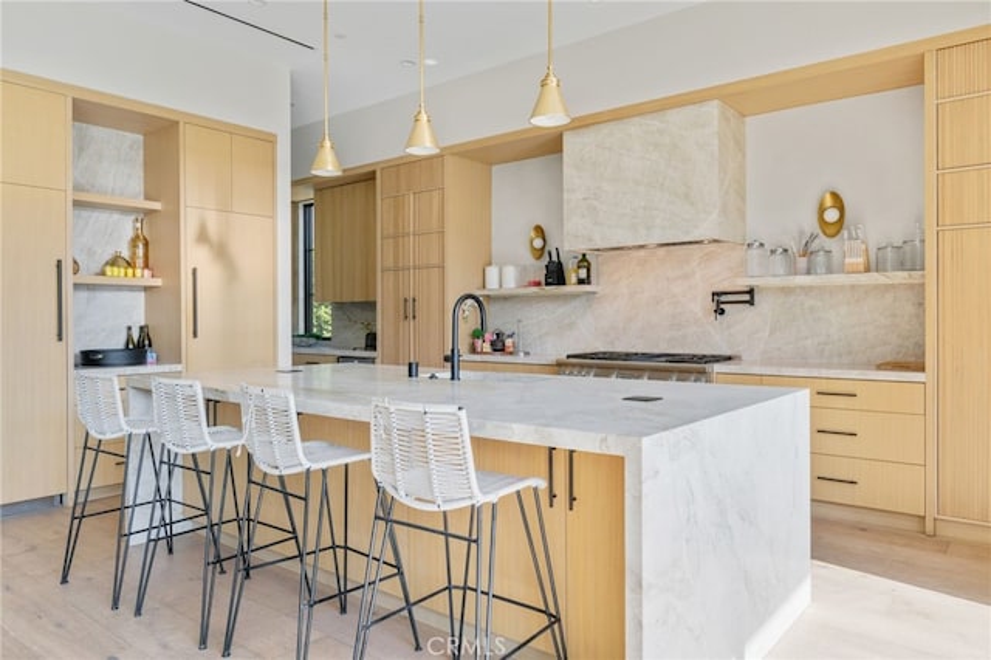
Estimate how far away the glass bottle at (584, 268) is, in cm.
526.2
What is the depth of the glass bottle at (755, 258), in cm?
446.9
